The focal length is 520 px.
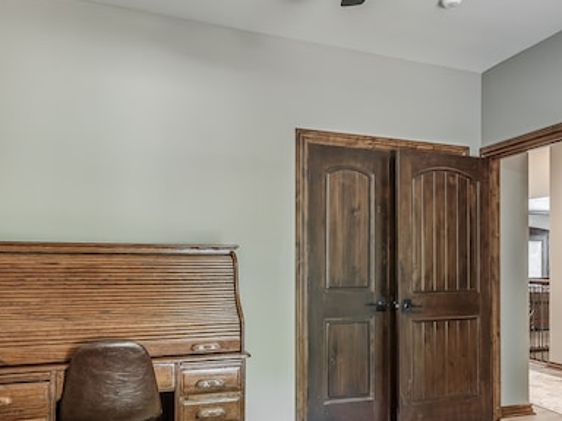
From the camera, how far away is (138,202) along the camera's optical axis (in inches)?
127

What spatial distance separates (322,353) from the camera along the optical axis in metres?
3.55

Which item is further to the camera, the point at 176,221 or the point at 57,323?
the point at 176,221

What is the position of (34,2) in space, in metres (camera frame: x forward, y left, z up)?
(3.18, 1.38, 1.17)

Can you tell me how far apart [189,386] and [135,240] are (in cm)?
98

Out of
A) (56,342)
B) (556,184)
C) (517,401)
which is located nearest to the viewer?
(56,342)

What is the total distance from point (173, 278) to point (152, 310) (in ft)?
0.64

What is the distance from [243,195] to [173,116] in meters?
0.64

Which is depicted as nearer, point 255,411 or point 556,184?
point 255,411

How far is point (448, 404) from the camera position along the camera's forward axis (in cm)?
364

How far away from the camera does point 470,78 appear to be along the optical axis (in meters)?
4.11

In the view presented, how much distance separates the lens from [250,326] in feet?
11.1

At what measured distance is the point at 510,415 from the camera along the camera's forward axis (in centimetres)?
393

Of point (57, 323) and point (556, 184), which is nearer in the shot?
point (57, 323)

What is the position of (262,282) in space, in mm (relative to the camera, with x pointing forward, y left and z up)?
(3414, 113, -475)

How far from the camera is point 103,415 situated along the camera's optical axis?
2427 millimetres

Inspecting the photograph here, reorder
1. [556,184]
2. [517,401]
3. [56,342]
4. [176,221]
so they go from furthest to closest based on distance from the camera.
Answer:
[556,184], [517,401], [176,221], [56,342]

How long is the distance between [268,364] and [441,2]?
245 cm

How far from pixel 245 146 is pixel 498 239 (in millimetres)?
2112

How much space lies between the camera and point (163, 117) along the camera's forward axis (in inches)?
131

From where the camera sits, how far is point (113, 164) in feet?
10.5

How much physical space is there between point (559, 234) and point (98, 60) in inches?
199

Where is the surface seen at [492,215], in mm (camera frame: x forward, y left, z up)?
(3995, -1665, -41)
